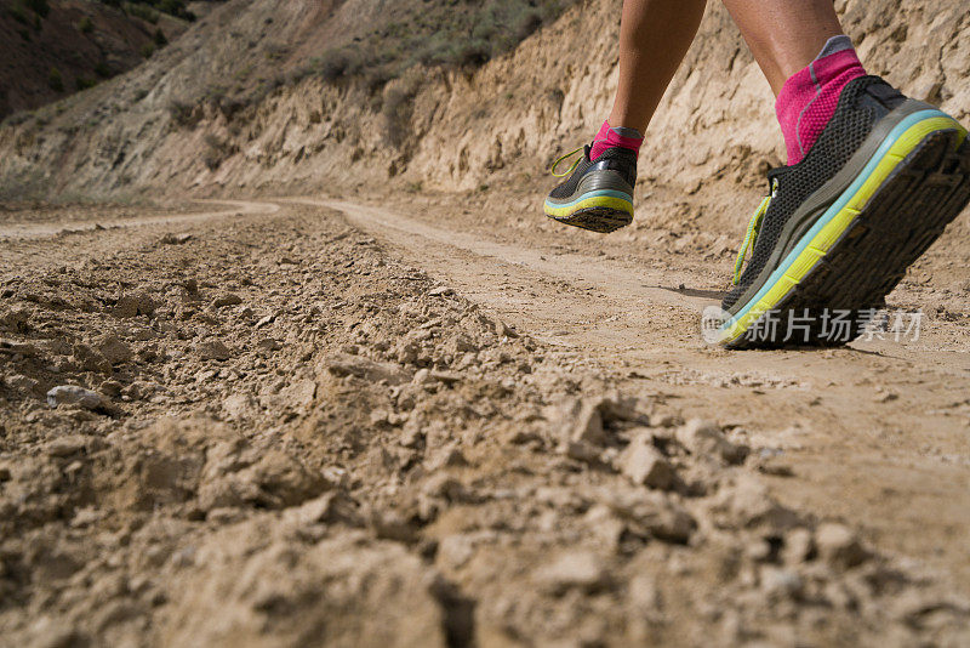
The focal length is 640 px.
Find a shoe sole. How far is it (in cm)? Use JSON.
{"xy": [593, 211], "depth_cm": 72.2}
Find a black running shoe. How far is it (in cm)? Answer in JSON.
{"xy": [595, 191], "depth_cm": 71.1}
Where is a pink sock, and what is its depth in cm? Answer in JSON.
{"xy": [815, 96], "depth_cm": 45.6}
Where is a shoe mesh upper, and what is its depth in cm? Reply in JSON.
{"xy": [811, 176], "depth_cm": 46.6}
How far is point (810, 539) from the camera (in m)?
0.269
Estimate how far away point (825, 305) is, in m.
0.475
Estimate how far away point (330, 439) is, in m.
0.374
